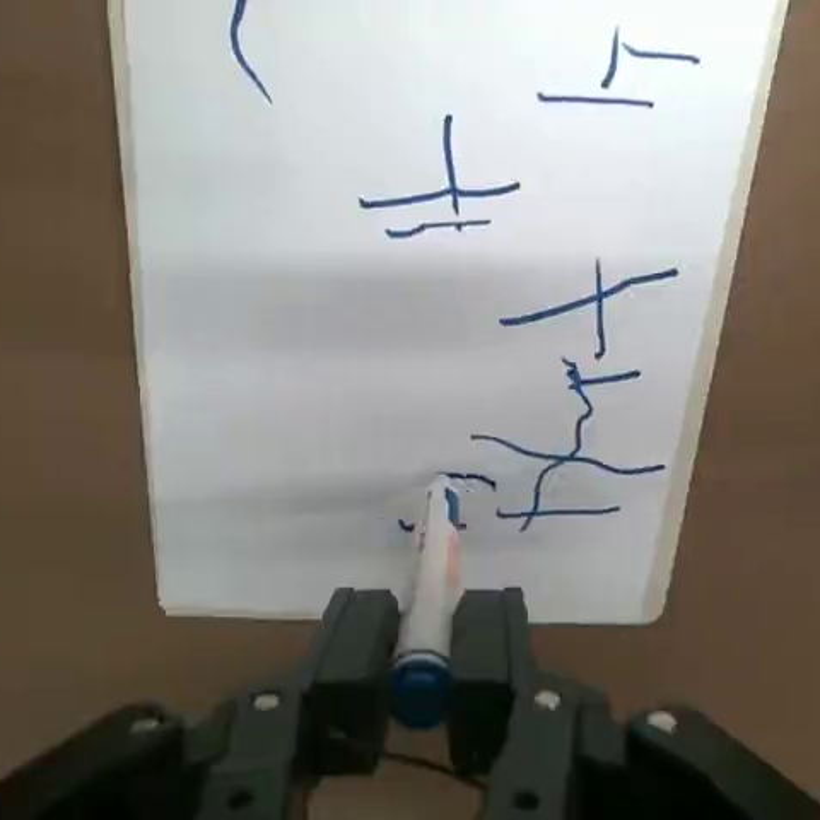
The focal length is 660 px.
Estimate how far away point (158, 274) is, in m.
0.235
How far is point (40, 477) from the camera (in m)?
0.257
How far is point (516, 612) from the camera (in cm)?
13.5
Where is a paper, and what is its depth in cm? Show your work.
Pixel: (434, 231)
Endpoints: (135, 310), (721, 310)
Apparent size = 721 - 135 = 586 px
Physical size ≈ 22.0 cm
Depth = focal length * physical size / apparent size = 660 * 22.0 / 586 = 24.8 cm
